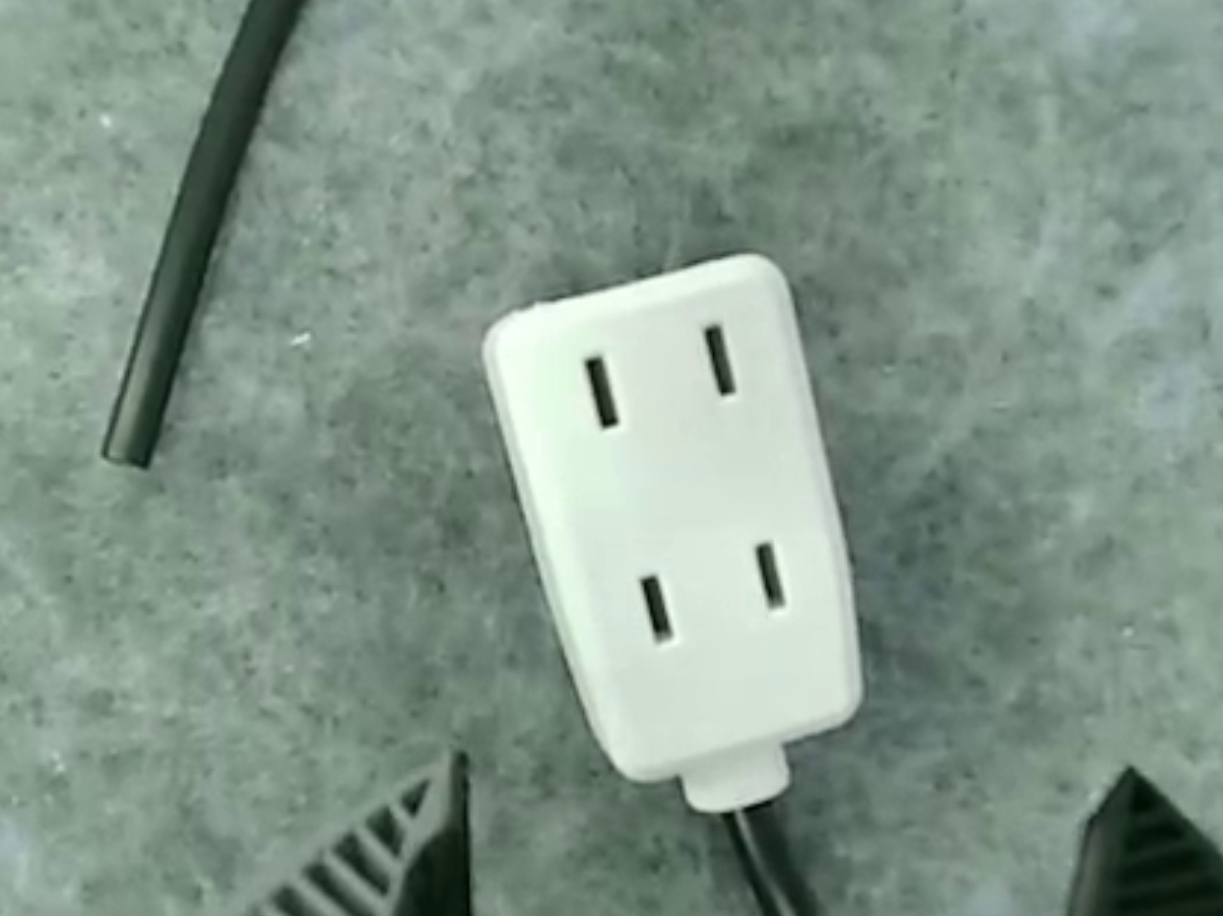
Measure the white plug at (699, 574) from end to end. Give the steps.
Physical span ~ 5.6 cm
Edges: (627, 286), (756, 802)
Span in pixels = sqrt((756 - 627)**2 + (802 - 286)**2) = 532 px
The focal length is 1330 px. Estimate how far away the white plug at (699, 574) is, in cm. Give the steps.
Distance = focal length * physical span / span in pixels = 1330 * 5.6 / 532 = 14.0 cm
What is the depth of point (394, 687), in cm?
14.7
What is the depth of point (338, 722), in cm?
14.7
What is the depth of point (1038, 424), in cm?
15.8
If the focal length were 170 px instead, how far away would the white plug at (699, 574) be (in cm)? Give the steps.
Distance = focal length * physical span / span in pixels = 170 * 5.6 / 532 = 1.8 cm
